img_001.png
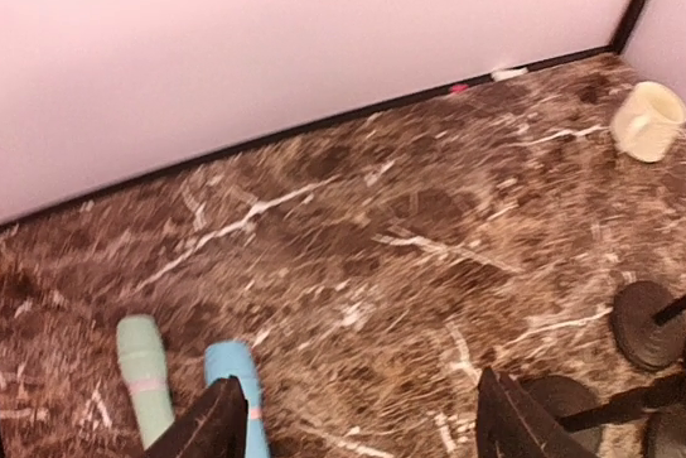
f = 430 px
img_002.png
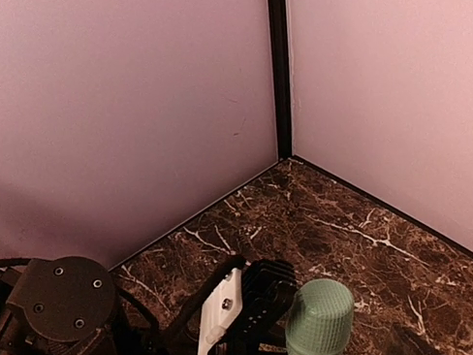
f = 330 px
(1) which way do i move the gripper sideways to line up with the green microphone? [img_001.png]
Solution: left
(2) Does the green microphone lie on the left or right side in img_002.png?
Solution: right
